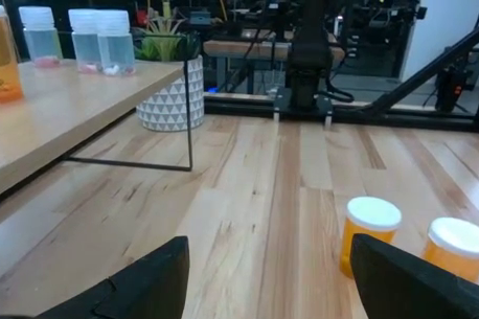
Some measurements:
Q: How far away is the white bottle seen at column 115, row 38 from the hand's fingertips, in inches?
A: Approx. 12.7 inches
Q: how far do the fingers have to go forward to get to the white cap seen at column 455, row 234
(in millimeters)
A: Approx. 137 millimeters
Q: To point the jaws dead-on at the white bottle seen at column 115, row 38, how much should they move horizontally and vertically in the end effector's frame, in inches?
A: 5.4 inches to the left and 3.4 inches up
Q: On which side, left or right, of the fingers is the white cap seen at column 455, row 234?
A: Right
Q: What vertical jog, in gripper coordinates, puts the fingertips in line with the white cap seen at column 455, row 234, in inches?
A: 2.5 inches down
